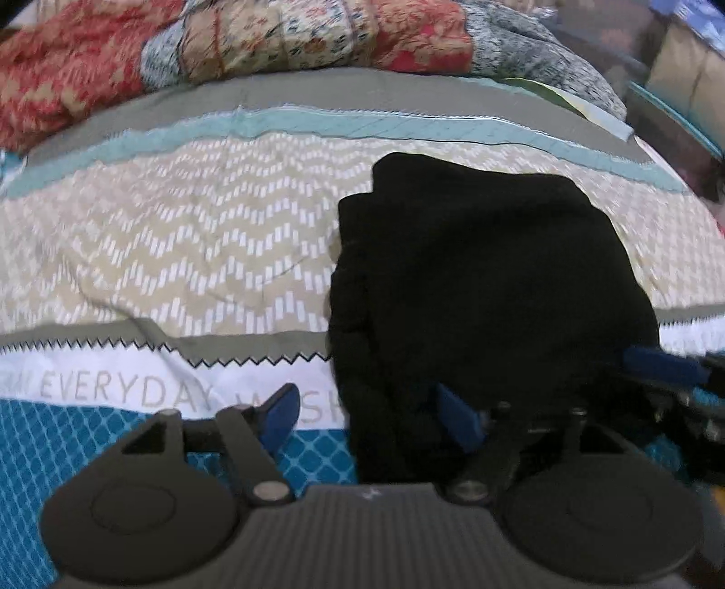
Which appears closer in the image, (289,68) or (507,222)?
(507,222)

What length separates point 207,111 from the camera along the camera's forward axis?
0.374 meters

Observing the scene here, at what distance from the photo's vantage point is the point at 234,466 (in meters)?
0.067

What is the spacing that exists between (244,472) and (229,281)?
166 millimetres

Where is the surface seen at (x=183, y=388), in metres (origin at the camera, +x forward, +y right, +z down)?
(0.159, -0.101, 0.041)

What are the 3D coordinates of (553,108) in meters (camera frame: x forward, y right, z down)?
(0.543, 0.383, -0.428)

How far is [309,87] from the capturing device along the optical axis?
437mm

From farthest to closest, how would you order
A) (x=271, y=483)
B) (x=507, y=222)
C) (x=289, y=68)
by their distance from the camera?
(x=289, y=68), (x=507, y=222), (x=271, y=483)

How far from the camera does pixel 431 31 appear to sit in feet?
1.579

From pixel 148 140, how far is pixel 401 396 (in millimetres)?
442

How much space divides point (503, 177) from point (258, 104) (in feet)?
1.180

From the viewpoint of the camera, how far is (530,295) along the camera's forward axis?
0.157m

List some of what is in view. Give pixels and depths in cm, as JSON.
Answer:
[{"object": "black pants", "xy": [480, 281], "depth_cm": 16.1}, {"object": "bed cover", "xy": [181, 254], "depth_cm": 21.1}]

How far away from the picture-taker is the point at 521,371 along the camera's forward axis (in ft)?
0.469

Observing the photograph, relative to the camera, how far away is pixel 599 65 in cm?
69.1

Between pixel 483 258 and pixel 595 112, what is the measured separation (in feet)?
2.446

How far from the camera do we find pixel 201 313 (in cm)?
18.9

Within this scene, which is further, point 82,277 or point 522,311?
point 82,277
